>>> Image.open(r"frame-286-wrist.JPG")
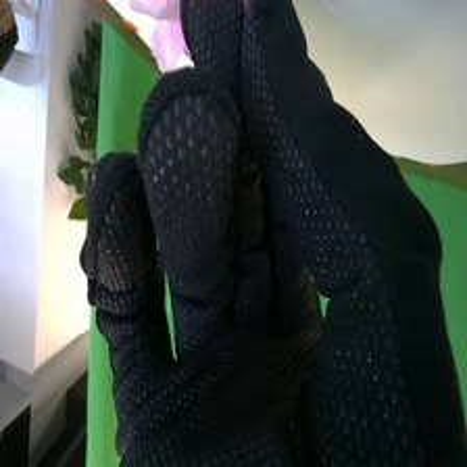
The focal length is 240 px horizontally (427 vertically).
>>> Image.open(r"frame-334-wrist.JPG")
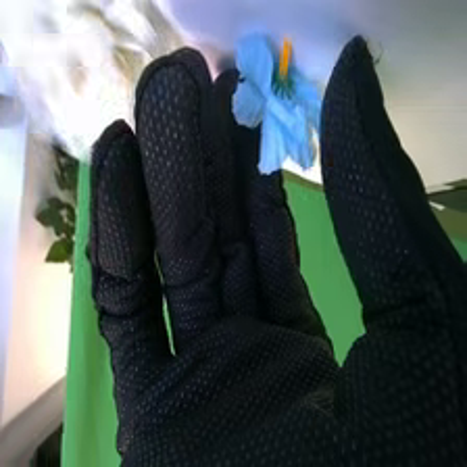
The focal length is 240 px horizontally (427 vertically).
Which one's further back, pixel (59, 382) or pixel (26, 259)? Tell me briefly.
Farther: pixel (59, 382)

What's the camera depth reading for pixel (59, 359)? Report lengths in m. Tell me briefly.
Around 2.6 m.

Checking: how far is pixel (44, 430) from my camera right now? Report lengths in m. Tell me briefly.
2.6 m or so.

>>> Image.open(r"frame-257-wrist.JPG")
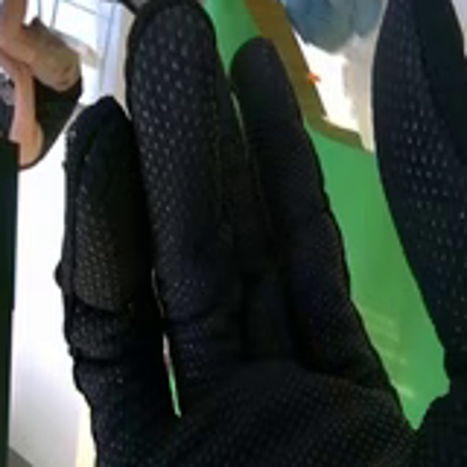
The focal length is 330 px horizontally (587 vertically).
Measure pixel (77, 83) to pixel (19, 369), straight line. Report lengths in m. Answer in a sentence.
I get 1.4 m.

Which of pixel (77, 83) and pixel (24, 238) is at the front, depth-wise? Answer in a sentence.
That's pixel (77, 83).

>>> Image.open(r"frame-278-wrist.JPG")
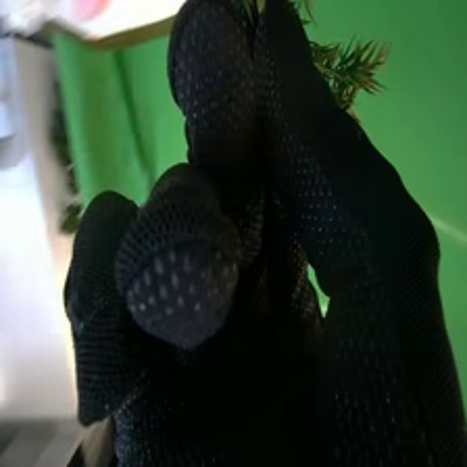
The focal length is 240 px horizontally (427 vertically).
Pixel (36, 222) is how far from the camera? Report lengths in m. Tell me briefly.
Roughly 2.2 m from the viewpoint.

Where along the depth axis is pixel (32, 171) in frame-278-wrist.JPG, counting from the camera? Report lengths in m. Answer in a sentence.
It's about 2.1 m away.

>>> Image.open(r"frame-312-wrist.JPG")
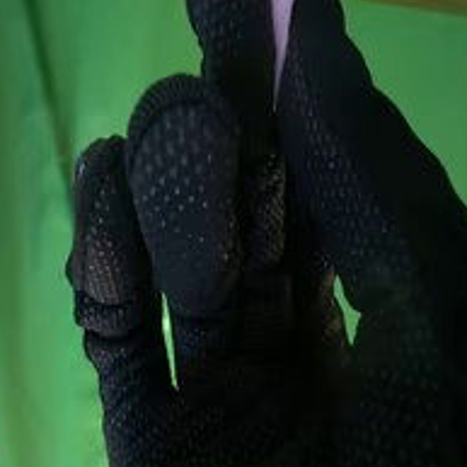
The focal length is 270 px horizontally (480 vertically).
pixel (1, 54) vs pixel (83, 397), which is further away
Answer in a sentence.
My answer is pixel (83, 397).

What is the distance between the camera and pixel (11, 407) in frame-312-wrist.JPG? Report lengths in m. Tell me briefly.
Somewhere near 0.8 m.

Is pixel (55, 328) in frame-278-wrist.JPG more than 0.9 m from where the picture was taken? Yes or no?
yes

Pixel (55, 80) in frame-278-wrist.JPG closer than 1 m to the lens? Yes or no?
no

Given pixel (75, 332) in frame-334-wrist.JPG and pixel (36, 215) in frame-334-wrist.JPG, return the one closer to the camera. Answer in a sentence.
That would be pixel (75, 332) in frame-334-wrist.JPG.

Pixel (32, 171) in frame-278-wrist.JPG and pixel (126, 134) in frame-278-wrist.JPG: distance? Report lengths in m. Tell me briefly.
roughly 1.9 m

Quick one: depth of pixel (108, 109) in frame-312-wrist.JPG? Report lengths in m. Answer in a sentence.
It's about 0.7 m away.

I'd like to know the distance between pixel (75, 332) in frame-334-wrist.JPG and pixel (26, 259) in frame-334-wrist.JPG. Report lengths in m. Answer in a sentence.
The distance is about 1.9 m.

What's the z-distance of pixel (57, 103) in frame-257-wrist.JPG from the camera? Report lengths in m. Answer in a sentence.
It's roughly 2.1 m from the lens.

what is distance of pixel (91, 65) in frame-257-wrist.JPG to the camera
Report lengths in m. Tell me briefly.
2.4 m.

